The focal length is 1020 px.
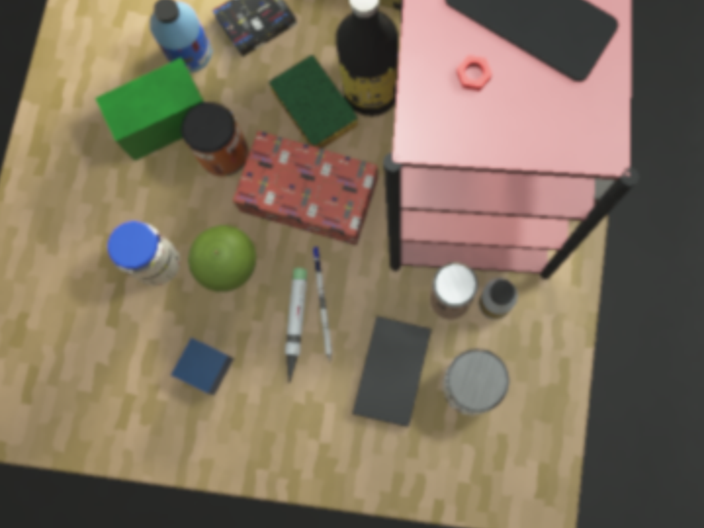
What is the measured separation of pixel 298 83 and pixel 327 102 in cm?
4.7

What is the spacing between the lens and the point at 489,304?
4.097ft

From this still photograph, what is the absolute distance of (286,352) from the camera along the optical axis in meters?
1.32

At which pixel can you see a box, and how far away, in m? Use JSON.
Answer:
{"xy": [255, 16], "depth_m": 1.383}

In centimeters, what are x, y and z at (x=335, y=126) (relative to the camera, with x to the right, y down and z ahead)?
(-2.2, -18.1, 134.2)

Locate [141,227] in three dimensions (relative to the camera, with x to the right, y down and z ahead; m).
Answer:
(-0.244, -0.044, 1.233)

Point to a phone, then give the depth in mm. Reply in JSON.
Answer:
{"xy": [530, 12], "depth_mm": 849}

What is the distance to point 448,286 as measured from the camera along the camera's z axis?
1201mm

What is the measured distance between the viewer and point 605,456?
74.22 inches

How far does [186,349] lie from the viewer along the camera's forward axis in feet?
4.22

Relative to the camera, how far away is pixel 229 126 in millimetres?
1259

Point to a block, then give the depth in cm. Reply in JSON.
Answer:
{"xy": [202, 366], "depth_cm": 128.3}

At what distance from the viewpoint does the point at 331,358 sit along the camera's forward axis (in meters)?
1.33

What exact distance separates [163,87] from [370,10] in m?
0.33

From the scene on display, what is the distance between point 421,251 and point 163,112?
368 mm

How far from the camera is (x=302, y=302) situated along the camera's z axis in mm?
1326
